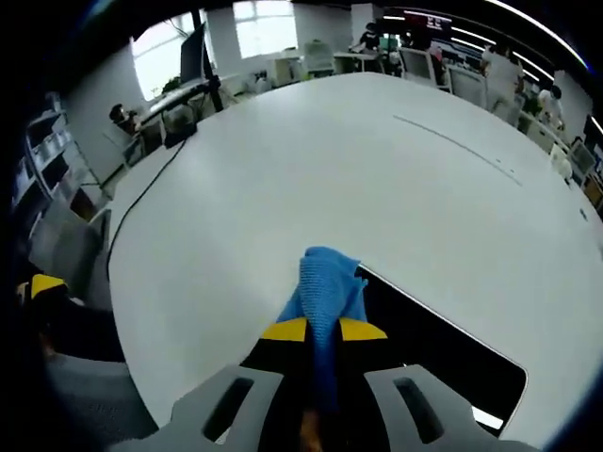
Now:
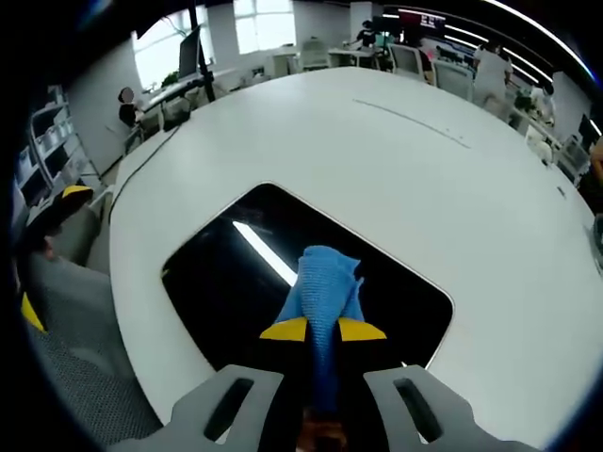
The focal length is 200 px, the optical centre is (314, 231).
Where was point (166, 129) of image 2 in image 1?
[170, 144]
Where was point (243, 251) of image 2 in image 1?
hidden
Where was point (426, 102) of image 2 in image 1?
[463, 119]
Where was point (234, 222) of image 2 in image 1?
hidden
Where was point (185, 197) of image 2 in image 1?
[214, 270]
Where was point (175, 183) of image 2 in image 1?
[192, 238]
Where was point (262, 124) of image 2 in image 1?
[302, 148]
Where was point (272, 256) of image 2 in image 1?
hidden
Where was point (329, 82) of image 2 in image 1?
[357, 90]
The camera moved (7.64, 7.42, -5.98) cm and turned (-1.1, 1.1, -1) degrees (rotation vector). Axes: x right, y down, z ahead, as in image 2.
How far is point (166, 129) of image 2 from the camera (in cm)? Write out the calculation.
Match in image 1: (170, 144)
Lens distortion: too large to triangulate
Estimated depth ≈ 40.5 cm
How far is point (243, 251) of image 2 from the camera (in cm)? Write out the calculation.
Match in image 1: hidden, so can't triangulate
Estimated depth ≈ 16.0 cm
